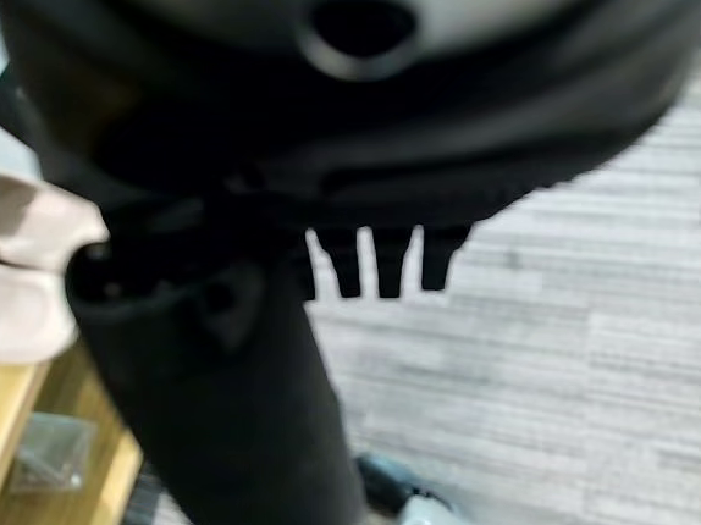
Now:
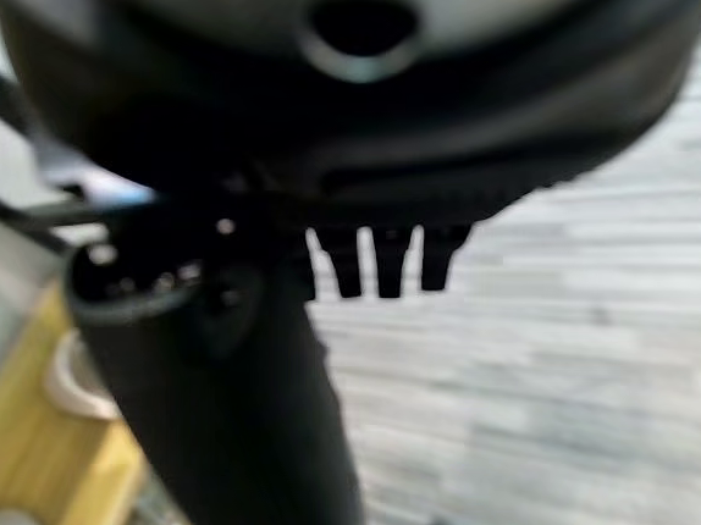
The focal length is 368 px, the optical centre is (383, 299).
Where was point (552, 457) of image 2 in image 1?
[463, 390]
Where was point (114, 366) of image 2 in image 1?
on the gripper
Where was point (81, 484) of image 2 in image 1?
out of view
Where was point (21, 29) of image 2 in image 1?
on the gripper
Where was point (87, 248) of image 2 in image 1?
on the gripper
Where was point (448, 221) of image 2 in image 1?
on the gripper
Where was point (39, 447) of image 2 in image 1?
out of view
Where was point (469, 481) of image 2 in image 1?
[388, 416]
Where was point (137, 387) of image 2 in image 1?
on the gripper
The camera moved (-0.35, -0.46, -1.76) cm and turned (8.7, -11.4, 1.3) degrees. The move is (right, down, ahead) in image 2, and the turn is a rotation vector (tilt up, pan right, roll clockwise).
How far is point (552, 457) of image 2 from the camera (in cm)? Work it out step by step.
Match in image 1: (463, 390)
Lens distortion: small
Corrected for the turn = (463, 390) rotated by (-8.7, 11.4, -1.3) degrees = (554, 458)
Parallax in x = 554 - 552 = 2 px, too small to triangulate
Estimated depth ≈ 53.2 cm
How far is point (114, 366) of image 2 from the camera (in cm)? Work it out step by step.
Match in image 1: it moves with the camera, so can't triangulate
Estimated depth ≈ 7.1 cm
